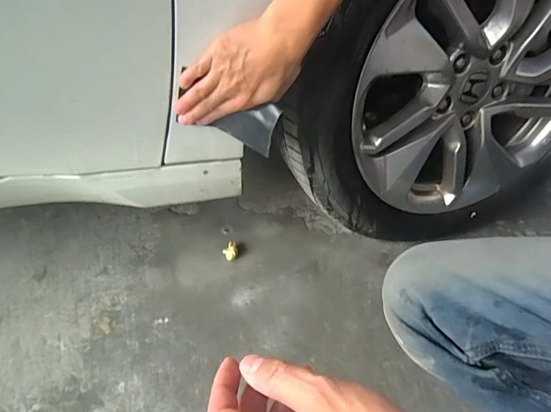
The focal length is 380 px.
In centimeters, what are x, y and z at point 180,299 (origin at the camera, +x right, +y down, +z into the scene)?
(-15.9, 15.8, 63.8)

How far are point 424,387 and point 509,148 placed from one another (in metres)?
0.488

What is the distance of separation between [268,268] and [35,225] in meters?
0.511

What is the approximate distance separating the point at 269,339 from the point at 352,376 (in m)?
0.131

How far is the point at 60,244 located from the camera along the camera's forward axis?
29.69 inches

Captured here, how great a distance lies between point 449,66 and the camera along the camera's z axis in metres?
0.567

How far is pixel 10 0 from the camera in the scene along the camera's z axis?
419 mm

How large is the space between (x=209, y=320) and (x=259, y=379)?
1.380 feet

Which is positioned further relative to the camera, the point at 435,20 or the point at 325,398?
the point at 435,20

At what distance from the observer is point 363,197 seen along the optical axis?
24.77 inches

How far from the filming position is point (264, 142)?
0.473 m

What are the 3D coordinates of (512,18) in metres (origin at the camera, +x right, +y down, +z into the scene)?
(0.337, -0.266, 0.540)

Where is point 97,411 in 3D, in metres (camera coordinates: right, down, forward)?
(-0.231, 0.267, 0.495)

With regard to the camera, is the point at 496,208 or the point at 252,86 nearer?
the point at 252,86

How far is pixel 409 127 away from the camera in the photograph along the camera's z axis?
1.950ft

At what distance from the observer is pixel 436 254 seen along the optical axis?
0.374 meters

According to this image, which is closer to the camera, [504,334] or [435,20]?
[504,334]

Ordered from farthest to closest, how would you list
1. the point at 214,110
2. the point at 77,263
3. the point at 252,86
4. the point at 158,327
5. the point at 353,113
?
the point at 77,263 > the point at 158,327 > the point at 353,113 > the point at 214,110 > the point at 252,86

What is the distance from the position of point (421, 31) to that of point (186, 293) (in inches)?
21.33

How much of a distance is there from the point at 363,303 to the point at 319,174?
23.4cm

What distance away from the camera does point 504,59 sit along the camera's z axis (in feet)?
1.970

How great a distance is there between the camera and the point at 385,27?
49.0 cm

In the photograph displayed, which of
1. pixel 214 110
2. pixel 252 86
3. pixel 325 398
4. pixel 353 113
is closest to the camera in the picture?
pixel 325 398
